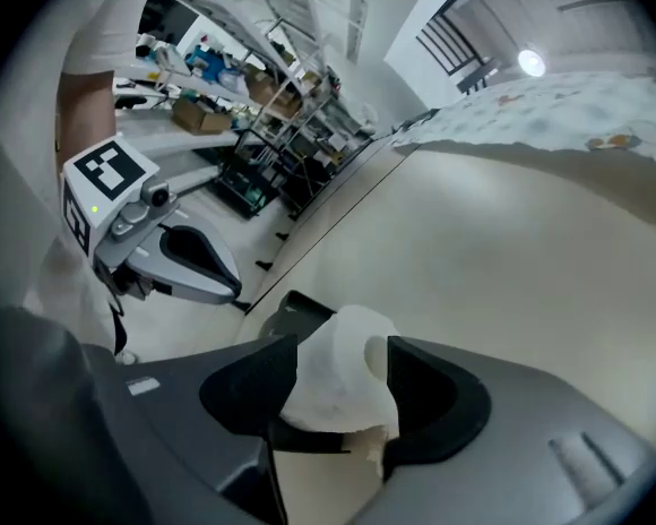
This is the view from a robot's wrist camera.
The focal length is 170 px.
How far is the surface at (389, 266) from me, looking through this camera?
250 millimeters
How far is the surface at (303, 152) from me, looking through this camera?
2762 millimeters
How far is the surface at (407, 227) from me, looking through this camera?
269 millimeters
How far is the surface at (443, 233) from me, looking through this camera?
196 millimeters
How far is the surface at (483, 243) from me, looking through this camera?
140 millimeters
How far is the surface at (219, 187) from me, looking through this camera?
1507 millimeters
